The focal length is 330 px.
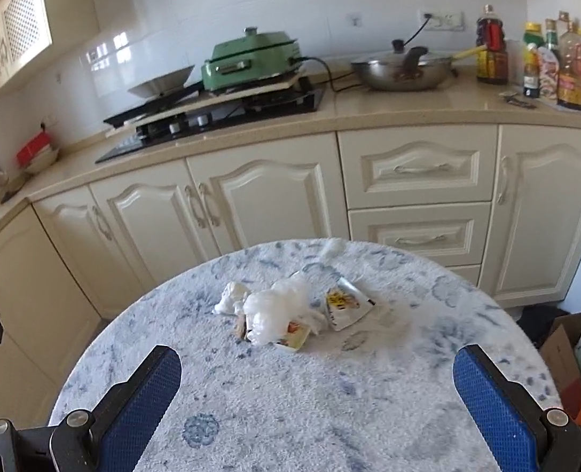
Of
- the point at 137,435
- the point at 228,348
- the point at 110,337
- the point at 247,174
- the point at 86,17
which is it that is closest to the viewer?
the point at 137,435

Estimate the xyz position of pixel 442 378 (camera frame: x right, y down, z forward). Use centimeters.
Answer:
(13.7, 13.0, 25.8)

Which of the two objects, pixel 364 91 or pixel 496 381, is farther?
pixel 364 91

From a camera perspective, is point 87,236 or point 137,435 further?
point 87,236

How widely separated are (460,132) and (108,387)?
32.57 inches

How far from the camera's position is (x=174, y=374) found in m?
0.103

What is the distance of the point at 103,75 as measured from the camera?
1261 mm

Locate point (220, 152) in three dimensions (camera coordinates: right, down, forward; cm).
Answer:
(-17.8, -21.2, 80.9)

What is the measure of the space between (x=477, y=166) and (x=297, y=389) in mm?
702

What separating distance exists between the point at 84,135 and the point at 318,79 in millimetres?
1257

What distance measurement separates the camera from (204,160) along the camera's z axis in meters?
0.829

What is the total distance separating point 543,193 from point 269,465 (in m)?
0.919

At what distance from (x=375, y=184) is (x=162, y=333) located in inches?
24.02

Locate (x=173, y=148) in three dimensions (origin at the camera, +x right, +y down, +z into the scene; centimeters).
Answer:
(-31.0, -23.3, 81.6)

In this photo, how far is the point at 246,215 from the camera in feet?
2.993

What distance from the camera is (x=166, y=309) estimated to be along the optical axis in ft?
1.390

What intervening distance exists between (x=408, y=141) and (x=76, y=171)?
3.516 feet

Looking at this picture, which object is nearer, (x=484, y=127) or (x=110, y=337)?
(x=110, y=337)

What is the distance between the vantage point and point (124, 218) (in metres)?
0.990

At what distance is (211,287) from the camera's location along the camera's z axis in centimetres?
44.2

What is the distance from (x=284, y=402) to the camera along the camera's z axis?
278 mm

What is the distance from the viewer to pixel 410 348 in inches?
11.64

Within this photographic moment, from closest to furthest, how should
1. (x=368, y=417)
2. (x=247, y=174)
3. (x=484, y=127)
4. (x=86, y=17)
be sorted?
(x=368, y=417)
(x=484, y=127)
(x=247, y=174)
(x=86, y=17)
